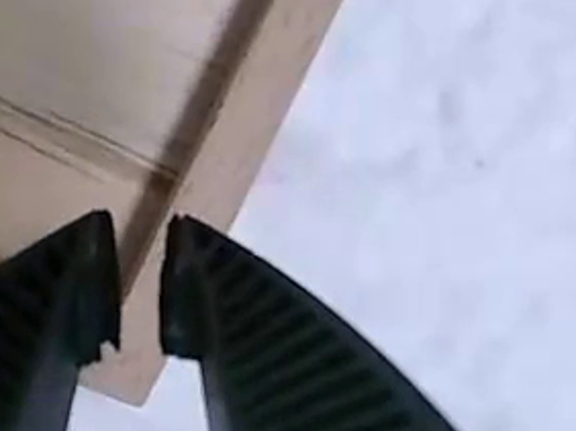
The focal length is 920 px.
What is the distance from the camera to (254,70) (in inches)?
5.59

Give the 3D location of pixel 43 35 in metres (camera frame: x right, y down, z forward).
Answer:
(-0.037, -0.028, 0.137)

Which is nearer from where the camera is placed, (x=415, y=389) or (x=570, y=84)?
(x=415, y=389)

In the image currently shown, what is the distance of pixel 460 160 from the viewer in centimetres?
15.3

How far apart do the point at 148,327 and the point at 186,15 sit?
0.05 meters

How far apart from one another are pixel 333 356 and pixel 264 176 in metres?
0.05

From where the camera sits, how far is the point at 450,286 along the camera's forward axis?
6.19 inches

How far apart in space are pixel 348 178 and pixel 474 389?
0.137 ft

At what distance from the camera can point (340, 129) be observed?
14.9 cm

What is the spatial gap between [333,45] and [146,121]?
3.2cm

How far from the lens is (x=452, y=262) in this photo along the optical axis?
6.16 inches

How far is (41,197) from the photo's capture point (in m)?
0.14

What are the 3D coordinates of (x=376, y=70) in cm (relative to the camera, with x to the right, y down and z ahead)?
(1.4, -2.3, 14.8)

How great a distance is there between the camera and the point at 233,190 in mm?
146

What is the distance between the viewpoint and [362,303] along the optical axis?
155 mm

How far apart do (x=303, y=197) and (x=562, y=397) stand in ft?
0.18

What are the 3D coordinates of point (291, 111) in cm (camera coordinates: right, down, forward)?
(0.1, -1.7, 14.7)

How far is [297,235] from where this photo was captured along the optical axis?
0.15 meters

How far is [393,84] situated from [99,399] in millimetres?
70
